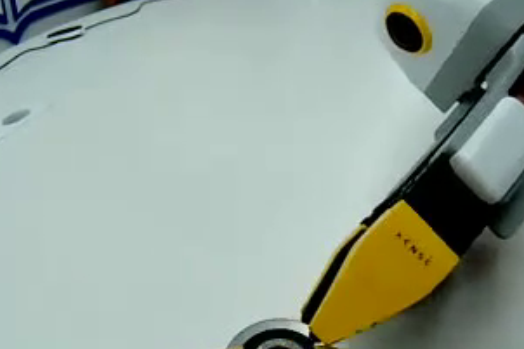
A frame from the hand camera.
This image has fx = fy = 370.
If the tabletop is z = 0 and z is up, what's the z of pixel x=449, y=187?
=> 74mm.
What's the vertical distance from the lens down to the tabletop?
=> 143mm.
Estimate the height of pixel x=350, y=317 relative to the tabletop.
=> 37mm.
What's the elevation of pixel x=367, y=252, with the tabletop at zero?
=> 54mm.
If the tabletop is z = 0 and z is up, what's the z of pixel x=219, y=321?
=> 0mm.
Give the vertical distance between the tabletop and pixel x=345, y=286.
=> 45mm.
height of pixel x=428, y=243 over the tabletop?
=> 59mm.
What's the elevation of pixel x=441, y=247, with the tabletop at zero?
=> 58mm.
